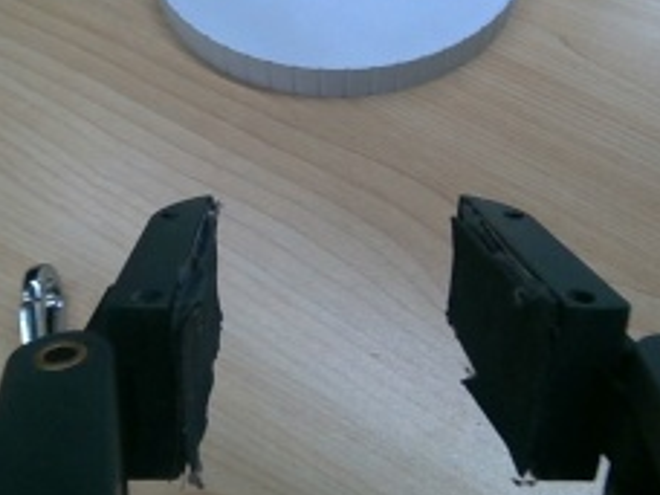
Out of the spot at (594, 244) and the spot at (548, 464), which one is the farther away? spot at (594, 244)
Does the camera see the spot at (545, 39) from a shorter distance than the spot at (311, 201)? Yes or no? no
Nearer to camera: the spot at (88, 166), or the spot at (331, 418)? spot at (331, 418)
